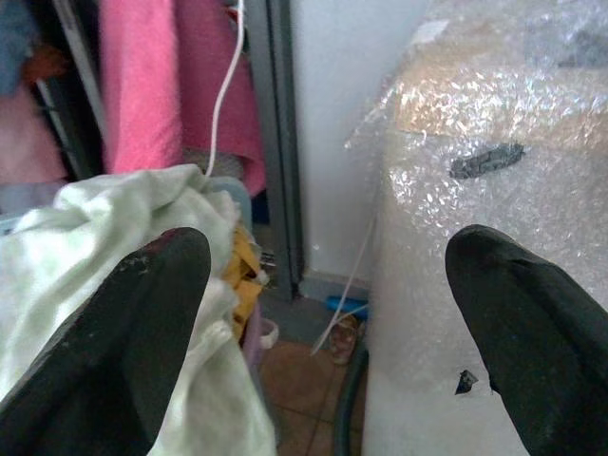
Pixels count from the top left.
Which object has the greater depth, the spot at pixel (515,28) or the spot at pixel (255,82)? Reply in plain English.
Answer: I'd go with the spot at pixel (255,82).
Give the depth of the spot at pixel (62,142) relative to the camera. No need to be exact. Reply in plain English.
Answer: The spot at pixel (62,142) sits about 100 centimeters away.
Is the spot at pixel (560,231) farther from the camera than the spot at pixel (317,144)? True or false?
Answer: false
